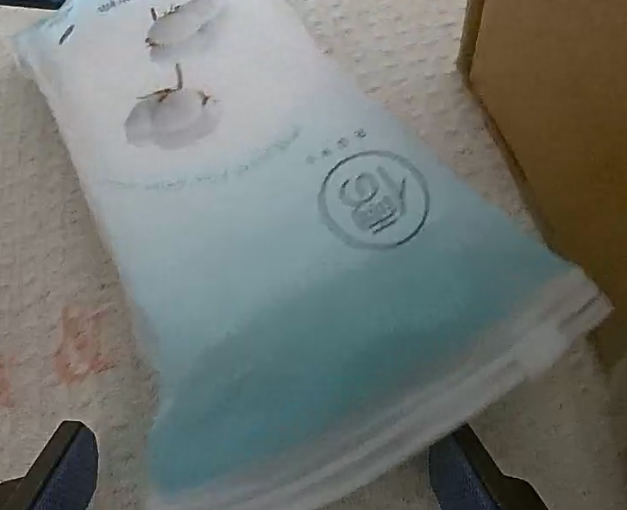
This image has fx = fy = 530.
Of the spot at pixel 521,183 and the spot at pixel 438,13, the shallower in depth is the spot at pixel 521,183.
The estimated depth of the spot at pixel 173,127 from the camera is 14.9cm.
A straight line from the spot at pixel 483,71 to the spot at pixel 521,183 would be 3.9cm long.
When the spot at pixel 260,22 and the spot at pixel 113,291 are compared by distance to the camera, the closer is the spot at pixel 113,291.
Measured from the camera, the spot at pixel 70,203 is 15.5cm away.
